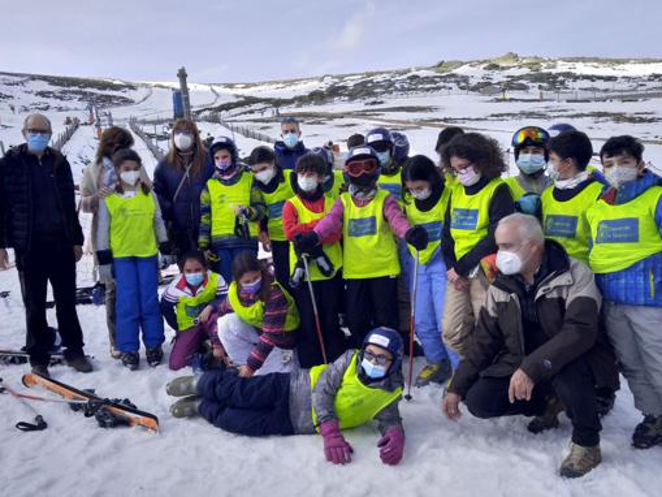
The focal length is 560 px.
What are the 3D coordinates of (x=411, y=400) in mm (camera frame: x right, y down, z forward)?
(566, 1062, 3875)

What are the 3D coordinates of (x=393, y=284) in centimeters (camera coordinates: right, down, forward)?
(47, 27, 413)

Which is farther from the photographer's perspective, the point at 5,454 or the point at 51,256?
the point at 51,256

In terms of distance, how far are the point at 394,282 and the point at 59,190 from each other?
2.72 meters

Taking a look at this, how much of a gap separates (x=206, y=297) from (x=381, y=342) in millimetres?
2108

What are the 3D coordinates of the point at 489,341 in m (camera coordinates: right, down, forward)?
(0.94, 0.55, 3.24)

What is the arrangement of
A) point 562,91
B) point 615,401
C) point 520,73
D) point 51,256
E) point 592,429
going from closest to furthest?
point 592,429, point 615,401, point 51,256, point 562,91, point 520,73

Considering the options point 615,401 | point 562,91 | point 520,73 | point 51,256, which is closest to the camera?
point 615,401

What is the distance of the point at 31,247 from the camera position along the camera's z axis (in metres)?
4.37

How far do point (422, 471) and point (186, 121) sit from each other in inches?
136

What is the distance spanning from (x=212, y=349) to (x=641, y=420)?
317cm

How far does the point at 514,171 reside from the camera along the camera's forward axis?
14724 millimetres

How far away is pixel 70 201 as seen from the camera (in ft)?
14.9

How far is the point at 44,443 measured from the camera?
3.47 meters

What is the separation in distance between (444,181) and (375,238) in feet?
2.19

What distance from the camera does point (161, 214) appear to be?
16.2ft

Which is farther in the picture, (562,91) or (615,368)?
(562,91)

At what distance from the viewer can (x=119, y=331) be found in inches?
184

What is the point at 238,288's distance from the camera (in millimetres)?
4198

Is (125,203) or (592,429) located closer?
(592,429)

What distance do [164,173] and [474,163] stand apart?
276cm

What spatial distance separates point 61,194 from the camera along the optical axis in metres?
4.46

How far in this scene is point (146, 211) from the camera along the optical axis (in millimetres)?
4629
